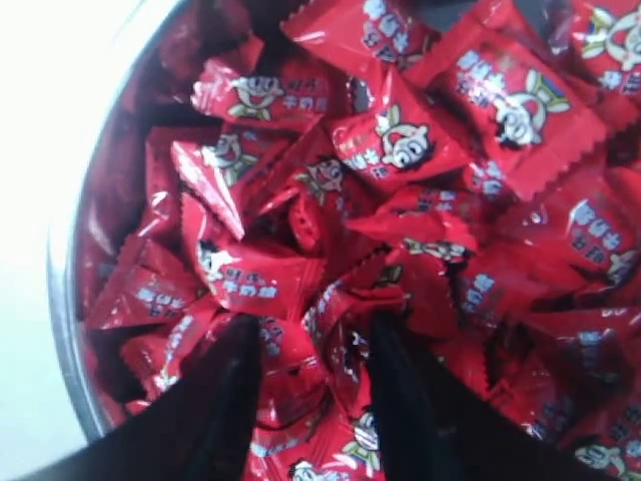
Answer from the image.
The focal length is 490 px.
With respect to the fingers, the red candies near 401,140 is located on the right.
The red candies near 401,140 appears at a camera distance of 11.4 cm.
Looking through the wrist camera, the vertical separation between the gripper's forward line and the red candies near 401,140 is 4.9 cm up.
